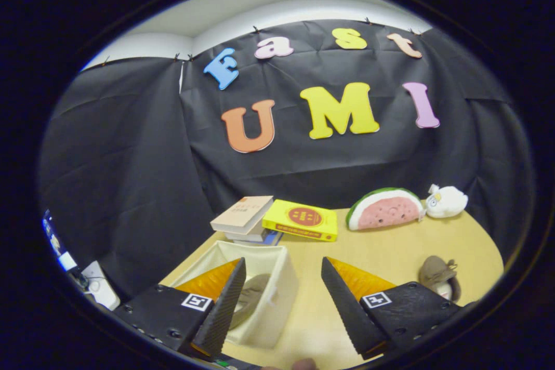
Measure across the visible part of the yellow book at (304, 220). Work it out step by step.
Real size ≈ 25.7 cm
Edges: (265, 213), (337, 227)
Size in pixels = √((337 - 265)² + (227 - 213)²) = 73 px
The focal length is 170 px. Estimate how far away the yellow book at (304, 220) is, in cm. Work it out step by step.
Distance = focal length × real size / size in pixels = 170 × 25.7 / 73 = 59.8 cm
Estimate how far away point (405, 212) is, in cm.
47.3
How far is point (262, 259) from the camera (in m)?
0.315
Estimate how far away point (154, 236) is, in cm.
67.3
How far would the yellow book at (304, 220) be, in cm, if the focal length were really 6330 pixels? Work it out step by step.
Distance = focal length × real size / size in pixels = 6330 × 25.7 / 73 = 2228.5 cm
